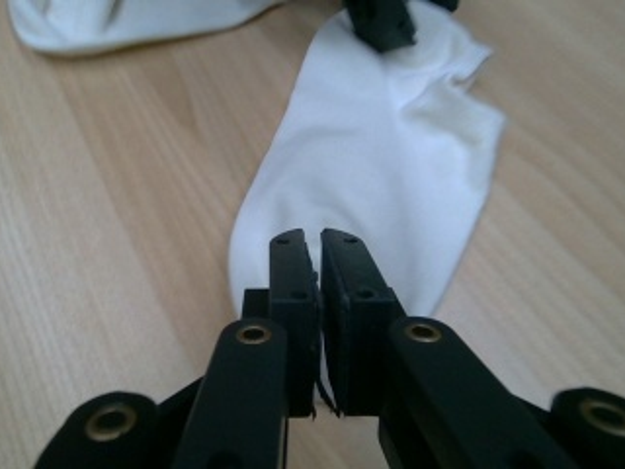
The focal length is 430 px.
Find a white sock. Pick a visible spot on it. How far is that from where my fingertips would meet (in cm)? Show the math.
Where the fingertips would meet: at (312, 259), depth ≈ 11.2 cm
White sock: at (375, 170), depth ≈ 14.9 cm
Ahead = object depth - fingertip depth = 14.9 - 11.2 = 3.7 cm
Right of the fingertips ≈ 2.5 cm
Down from the fingertips ≈ -2.9 cm
Straight-line distance = √(ahead² + right² + down²) = √(3.7² + 2.5² + (-2.9)²) = 5.3 cm
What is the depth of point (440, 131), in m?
0.166
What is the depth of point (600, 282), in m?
0.147
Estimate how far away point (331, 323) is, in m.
0.084
